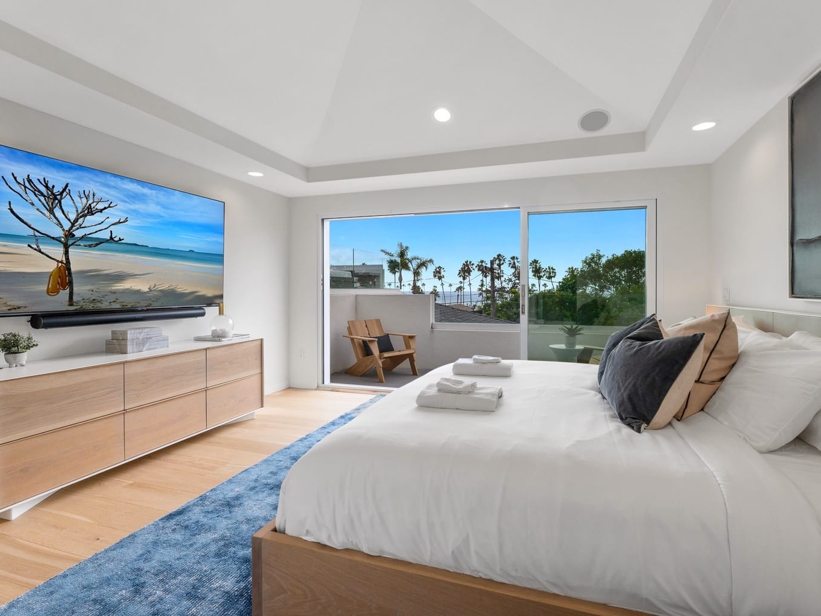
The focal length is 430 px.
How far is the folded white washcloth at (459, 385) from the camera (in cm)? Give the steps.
Opposite edges: (436, 383), (476, 388)
Real size ~ 18.5 cm
Size in pixels = sqrt((476 - 436)**2 + (388 - 383)**2) = 40 px
Distance from the camera = focal length * real size / size in pixels = 430 * 18.5 / 40 = 198.9 cm
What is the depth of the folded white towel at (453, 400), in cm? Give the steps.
Opposite edges: (417, 395), (499, 400)
Real size ~ 34.9 cm
Size in pixels = sqrt((499 - 417)**2 + (400 - 395)**2) = 82 px
Distance from the camera = focal length * real size / size in pixels = 430 * 34.9 / 82 = 183.0 cm
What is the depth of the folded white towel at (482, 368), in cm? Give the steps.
Opposite edges: (452, 366), (512, 370)
Real size ~ 35.7 cm
Size in pixels = sqrt((512 - 452)**2 + (370 - 366)**2) = 60 px
Distance from the camera = focal length * real size / size in pixels = 430 * 35.7 / 60 = 255.9 cm
